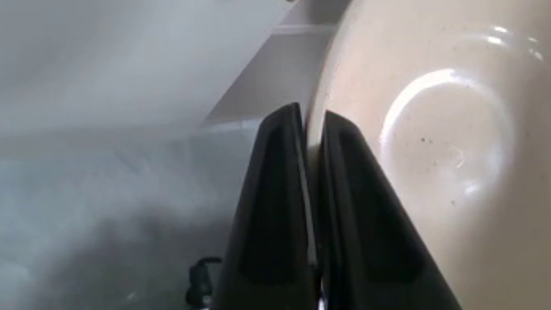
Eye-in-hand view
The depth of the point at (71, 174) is 780 mm.
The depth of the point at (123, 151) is 825 mm.
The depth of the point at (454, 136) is 182 mm.
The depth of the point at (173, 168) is 851 mm.
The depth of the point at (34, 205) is 748 mm.
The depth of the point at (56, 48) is 392 mm.
